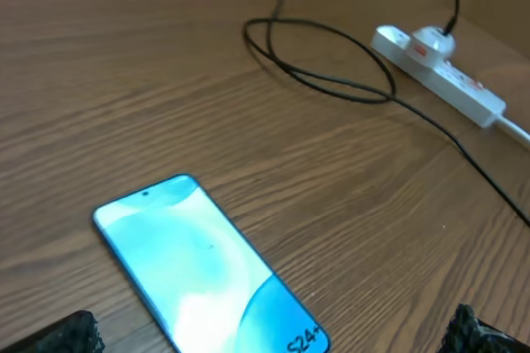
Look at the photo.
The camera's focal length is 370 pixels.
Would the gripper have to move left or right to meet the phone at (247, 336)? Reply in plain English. Left, that's it.
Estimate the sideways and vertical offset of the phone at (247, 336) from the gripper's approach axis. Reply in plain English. It's 17 mm left and 87 mm down.
